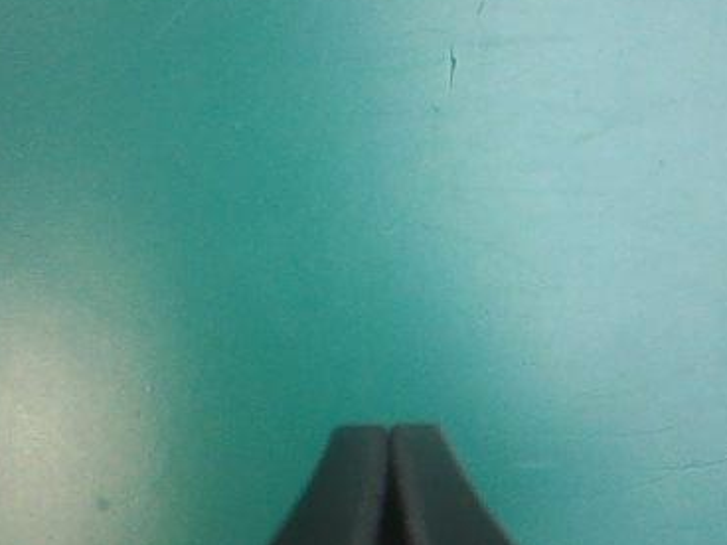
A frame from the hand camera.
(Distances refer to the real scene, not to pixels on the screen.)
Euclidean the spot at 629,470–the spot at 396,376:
6 cm
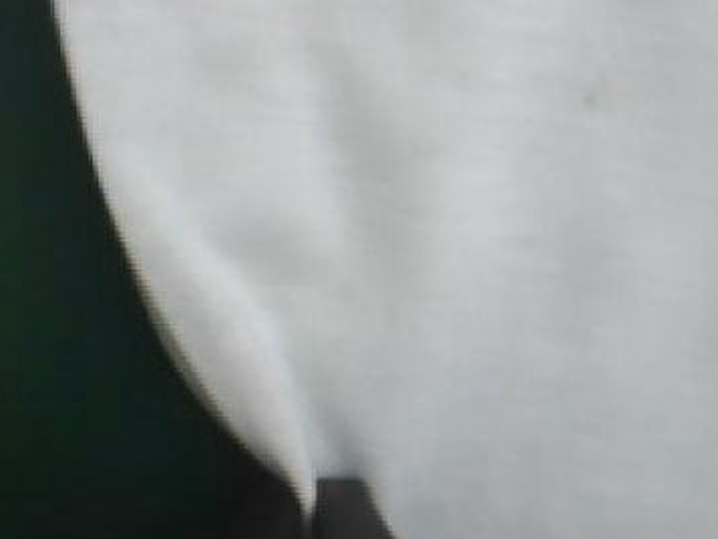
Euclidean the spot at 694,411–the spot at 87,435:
7 cm
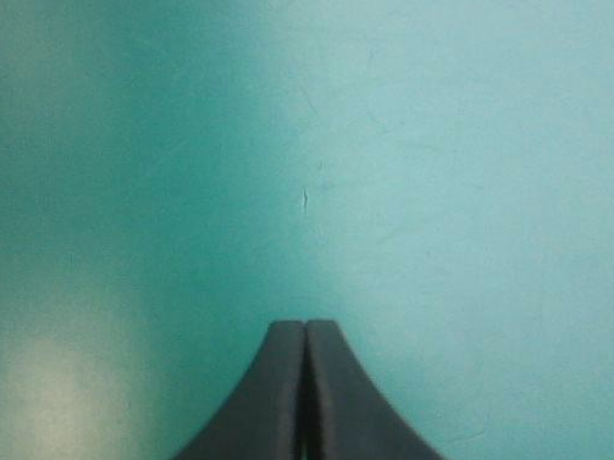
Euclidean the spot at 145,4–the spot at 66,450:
19 cm
